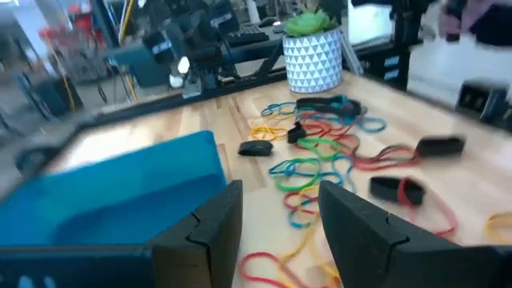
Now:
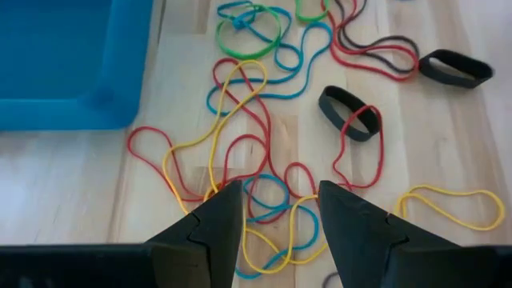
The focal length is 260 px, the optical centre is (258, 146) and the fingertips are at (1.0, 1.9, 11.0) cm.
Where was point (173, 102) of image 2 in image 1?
[264, 230]
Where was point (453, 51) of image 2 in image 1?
[429, 140]
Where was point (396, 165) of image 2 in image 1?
[458, 208]
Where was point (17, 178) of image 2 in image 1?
out of view
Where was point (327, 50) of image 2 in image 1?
[353, 167]
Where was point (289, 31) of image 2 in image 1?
[321, 166]
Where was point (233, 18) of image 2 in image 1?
[281, 171]
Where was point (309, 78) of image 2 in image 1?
[352, 184]
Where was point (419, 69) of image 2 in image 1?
[419, 154]
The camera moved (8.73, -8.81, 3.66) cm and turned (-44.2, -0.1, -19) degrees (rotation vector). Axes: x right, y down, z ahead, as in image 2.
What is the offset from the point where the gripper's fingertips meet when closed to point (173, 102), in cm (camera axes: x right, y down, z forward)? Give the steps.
Same point in image 1: (264, 230)
Lens distortion: small
Corrected for the turn = (264, 230) rotated by (44.2, 0.1, 19) degrees = (272, 19)
Shift in x = 272 − 173 = 99 px
Pixels from centre = 272 − 258 = 14 px
Depth = (focal length × move right − pixels from centre × move ahead) ÷ shift = (260 × 8.73 − 14 × 3.66) ÷ 99 = (2269.8 − 51.24) ÷ 99 = 2218.56 ÷ 99 = 22.4 cm
Right of the camera = (x − centre x) × depth ÷ focal length = (173 − 258) × 22.4 ÷ 260 = -7.3 cm
Down from the camera = (y − centre y) × depth ÷ focal length = (102 − 146) × 22.4 ÷ 260 = -3.8 cm
Offset = (right, down, depth) − fingertips = (-7.3, -3.8, 22.4) − (1.0, 1.9, 11.0) = (-8.3, -5.7, 11.4) cm
Between the fingers? no
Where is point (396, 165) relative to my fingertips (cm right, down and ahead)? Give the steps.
Same point in image 1: (458, 208)
Lens distortion: small
Corrected for the turn = (458, 208) rotated by (44.2, 0.1, 19) degrees = (467, 67)
Shift in y = 67 − 165 = -98 px
Pixels from centre = 67 − 146 = -79 px
Depth = (focal length × move down − pixels from centre × move ahead) ÷ shift = (260 × (-8.81) − (-79) × 3.66) ÷ (-98) = (-2290.6 − (-289.14)) ÷ (-98) = -2001.46 ÷ (-98) = 20.4 cm
Right of the camera = (x − centre x) × depth ÷ focal length = (396 − 258) × 20.4 ÷ 260 = 10.8 cm
Down from the camera = (y − centre y) × depth ÷ focal length = (165 − 146) × 20.4 ÷ 260 = 1.5 cm
Offset = (right, down, depth) − fingertips = (10.8, 1.5, 20.4) − (1.0, 1.9, 11.0) = (9.8, -0.4, 9.4) cm
Between the fingers? no
